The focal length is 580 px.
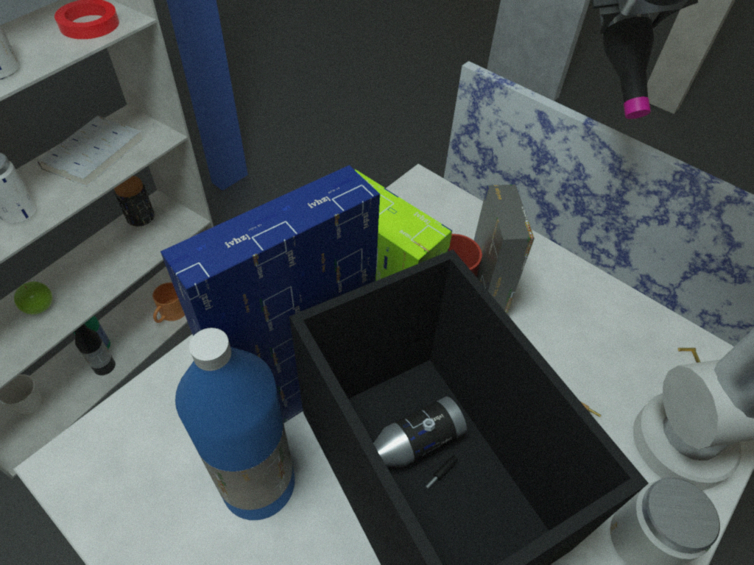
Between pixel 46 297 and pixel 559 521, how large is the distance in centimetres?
124.1

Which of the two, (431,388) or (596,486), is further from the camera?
(431,388)

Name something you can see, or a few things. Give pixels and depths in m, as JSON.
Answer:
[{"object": "bottle", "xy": [631, 59], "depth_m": 0.733}]

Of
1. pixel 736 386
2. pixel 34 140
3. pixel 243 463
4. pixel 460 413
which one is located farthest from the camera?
pixel 34 140

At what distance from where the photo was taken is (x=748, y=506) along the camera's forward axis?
4.751ft

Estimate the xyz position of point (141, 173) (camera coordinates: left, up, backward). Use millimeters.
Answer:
(876, 407, -2144)

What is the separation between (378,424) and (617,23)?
0.60 metres

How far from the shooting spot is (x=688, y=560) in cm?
58.4

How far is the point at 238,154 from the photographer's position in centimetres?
205.6

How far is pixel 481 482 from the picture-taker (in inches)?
27.70

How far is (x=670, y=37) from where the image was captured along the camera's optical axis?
2326 mm

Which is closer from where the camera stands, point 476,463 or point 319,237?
point 319,237

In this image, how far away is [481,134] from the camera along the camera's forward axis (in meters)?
1.09

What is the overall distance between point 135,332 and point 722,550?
165.1cm

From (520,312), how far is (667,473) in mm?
288

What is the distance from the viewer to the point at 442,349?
75.6 cm

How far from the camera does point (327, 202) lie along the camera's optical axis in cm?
53.6

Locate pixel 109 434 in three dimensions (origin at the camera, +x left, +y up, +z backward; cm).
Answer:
(33.9, -19.2, -72.8)
